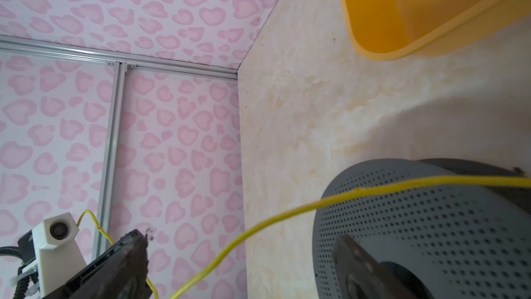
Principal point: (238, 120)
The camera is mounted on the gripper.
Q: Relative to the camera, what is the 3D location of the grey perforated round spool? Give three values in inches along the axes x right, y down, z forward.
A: (5.1, 2.5, 4.7)
